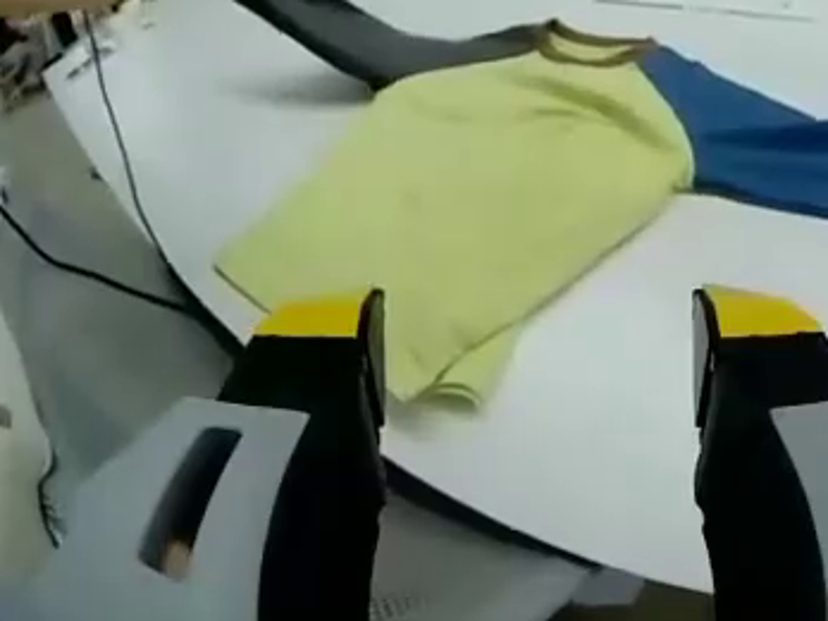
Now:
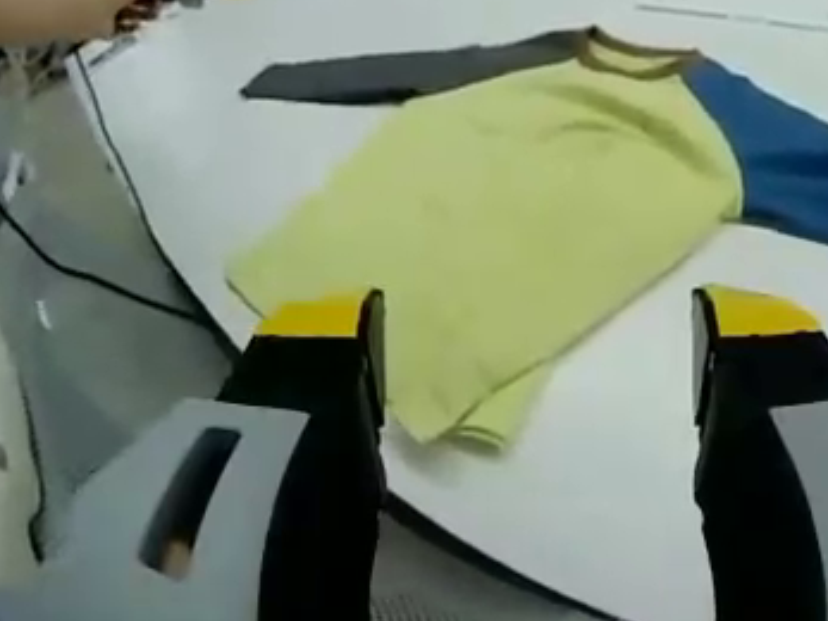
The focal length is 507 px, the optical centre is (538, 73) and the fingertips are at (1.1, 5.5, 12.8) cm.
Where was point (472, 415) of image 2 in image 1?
[448, 373]
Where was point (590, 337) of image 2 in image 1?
[557, 300]
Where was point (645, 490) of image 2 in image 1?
[616, 439]
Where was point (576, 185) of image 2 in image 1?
[539, 164]
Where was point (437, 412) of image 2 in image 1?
[416, 371]
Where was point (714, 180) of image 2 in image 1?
[667, 155]
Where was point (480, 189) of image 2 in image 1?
[451, 172]
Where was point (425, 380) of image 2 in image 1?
[404, 343]
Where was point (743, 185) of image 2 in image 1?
[694, 158]
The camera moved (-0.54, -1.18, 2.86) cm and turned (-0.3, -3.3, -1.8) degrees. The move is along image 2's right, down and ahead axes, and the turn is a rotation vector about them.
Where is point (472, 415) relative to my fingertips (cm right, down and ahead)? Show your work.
Match in image 1: (448, 373)
Lens distortion: too large to triangulate
Depth by eye ≈ 21.3 cm
Right of the camera ≈ -3.3 cm
Down from the camera ≈ 17.3 cm
Offset = (right, down, depth) − fingertips = (-3.3, 17.3, 21.3) − (1.1, 5.5, 12.8) = (-4.4, 11.8, 8.5) cm
Between the fingers? no
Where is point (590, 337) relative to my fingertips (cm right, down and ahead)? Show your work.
Match in image 1: (557, 300)
Lens distortion: too large to triangulate
Depth by eye ≈ 25.8 cm
Right of the camera ≈ 3.0 cm
Down from the camera ≈ 15.0 cm
Offset = (right, down, depth) − fingertips = (3.0, 15.0, 25.8) − (1.1, 5.5, 12.8) = (1.9, 9.5, 13.0) cm
Between the fingers? no
